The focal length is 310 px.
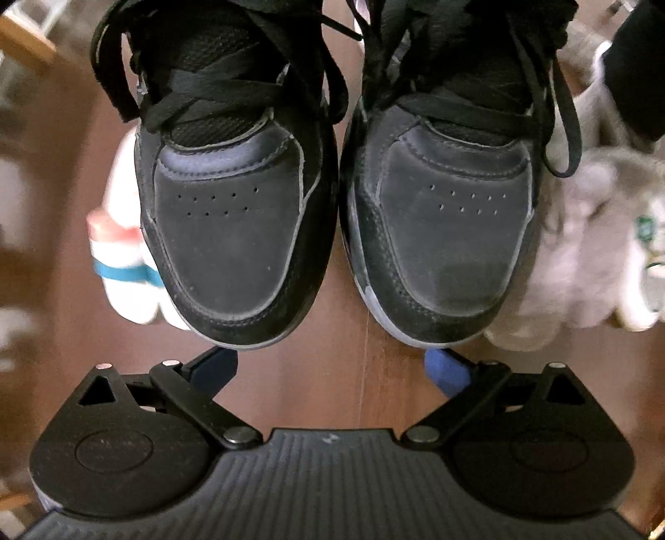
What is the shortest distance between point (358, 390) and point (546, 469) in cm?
30.9

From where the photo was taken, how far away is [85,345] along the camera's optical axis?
342mm

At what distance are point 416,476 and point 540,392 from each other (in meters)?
0.047

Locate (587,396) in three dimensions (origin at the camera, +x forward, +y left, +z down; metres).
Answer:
(0.063, -0.074, 0.037)

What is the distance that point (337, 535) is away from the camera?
1.42 inches

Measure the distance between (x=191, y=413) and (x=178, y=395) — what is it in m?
0.010

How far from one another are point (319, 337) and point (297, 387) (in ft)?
0.218

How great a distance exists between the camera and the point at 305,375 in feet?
1.109

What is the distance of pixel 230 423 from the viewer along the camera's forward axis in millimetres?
66

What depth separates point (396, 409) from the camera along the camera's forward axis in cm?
33.4

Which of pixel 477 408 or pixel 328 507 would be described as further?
pixel 477 408

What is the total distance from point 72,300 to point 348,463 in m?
0.496

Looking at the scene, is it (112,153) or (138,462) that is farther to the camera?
(112,153)

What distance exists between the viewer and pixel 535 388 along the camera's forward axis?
2.80 inches

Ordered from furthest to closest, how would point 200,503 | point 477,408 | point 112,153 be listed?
point 112,153
point 477,408
point 200,503

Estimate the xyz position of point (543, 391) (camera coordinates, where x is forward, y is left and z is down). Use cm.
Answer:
(6.8, -5.9, 3.4)

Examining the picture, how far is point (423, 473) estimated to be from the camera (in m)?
0.049

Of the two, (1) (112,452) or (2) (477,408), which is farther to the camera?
(2) (477,408)

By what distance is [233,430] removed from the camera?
6.2cm

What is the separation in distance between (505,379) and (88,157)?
549 mm

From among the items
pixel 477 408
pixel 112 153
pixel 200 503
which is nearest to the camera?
pixel 200 503

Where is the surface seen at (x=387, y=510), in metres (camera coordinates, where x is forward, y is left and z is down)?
(0.041, -0.009, 0.041)

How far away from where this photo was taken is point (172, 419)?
0.202 feet
